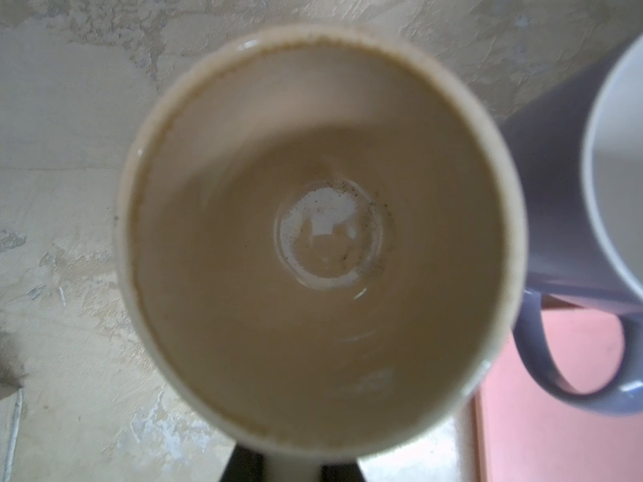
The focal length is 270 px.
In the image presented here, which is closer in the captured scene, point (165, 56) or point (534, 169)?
point (534, 169)

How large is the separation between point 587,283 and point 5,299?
30.1 centimetres

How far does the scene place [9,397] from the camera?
0.499 feet

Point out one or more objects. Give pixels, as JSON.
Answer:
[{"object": "beige mug", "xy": [318, 233]}]

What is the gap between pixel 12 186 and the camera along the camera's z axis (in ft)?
0.52

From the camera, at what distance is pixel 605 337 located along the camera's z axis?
16.7 centimetres

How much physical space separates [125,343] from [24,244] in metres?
0.09

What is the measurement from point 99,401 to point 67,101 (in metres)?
0.19

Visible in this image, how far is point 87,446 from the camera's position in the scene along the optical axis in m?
0.16

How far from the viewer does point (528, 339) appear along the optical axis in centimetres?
13.6

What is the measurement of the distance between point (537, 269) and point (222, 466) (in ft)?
0.63

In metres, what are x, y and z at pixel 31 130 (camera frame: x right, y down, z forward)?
(-0.196, -0.070, 0.159)

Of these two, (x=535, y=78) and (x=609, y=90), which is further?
(x=535, y=78)

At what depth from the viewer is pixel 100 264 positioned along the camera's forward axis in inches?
6.34

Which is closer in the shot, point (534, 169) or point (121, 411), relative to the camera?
point (534, 169)

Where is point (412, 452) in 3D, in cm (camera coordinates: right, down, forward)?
(5.2, 11.5, 16.7)

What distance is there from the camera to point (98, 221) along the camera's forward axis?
161 millimetres

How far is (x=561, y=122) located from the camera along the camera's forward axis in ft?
0.28
